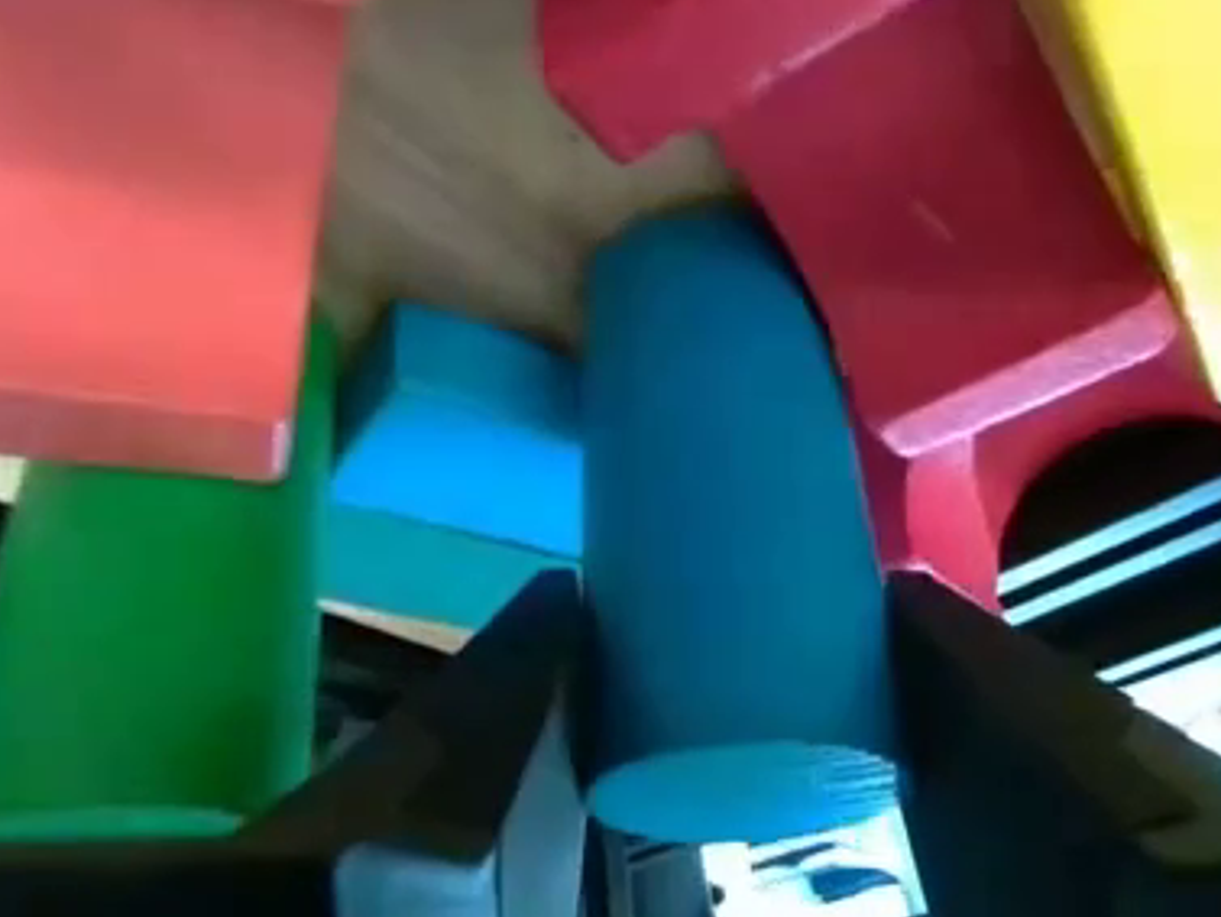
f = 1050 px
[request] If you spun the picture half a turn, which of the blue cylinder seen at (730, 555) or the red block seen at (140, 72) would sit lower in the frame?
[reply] the red block
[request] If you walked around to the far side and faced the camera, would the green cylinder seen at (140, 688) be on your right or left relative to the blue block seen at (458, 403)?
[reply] right
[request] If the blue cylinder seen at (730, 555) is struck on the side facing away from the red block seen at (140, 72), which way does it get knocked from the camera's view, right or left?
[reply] left
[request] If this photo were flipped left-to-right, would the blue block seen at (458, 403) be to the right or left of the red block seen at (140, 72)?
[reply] left
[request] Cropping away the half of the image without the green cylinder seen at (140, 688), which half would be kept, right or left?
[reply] left
